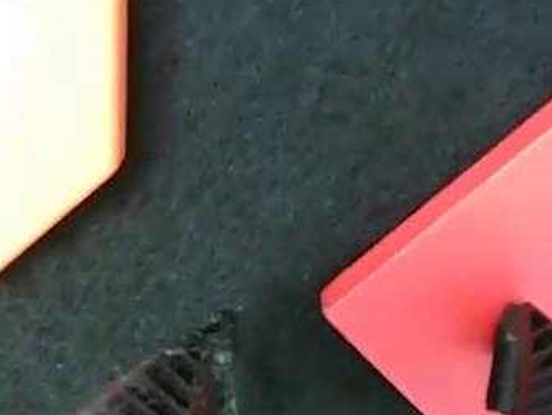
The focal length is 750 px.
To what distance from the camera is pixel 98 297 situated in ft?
0.407

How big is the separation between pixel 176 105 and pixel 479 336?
2.42 inches

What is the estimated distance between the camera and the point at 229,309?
12.5 centimetres

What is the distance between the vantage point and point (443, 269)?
119 millimetres

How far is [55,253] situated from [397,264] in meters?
0.054

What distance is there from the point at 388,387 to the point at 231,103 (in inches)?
2.25

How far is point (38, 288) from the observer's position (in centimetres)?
12.3

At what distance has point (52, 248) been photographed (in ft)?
0.398

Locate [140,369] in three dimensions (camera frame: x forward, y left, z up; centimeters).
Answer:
(10.9, 2.0, -2.3)

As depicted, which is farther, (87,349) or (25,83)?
(87,349)

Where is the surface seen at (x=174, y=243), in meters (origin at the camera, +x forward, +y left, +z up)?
(0.121, 0.016, -0.006)

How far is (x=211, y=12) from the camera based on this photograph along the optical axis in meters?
0.109

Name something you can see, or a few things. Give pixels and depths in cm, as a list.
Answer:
- red triangle (539, 209): 11.7 cm
- orange parallelogram (24, 77): 10.5 cm

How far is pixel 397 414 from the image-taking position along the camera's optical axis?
0.437 feet

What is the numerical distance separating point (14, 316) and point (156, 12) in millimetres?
55

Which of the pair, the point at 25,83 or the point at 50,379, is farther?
the point at 50,379

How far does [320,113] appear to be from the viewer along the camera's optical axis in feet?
0.375
